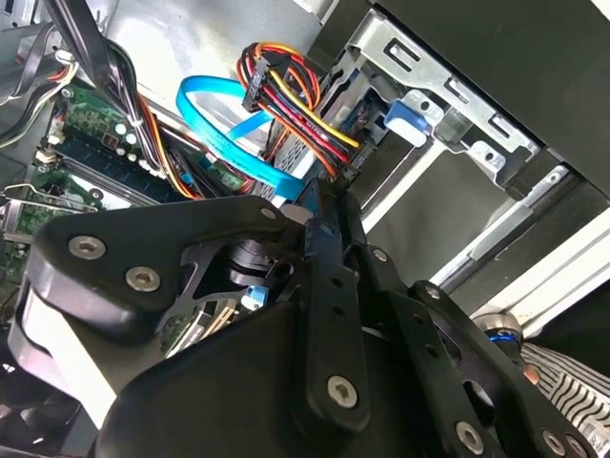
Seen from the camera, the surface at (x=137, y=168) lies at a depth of 295 millimetres.
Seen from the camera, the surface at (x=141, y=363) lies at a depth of 67 millimetres.
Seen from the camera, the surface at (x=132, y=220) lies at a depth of 82 millimetres.
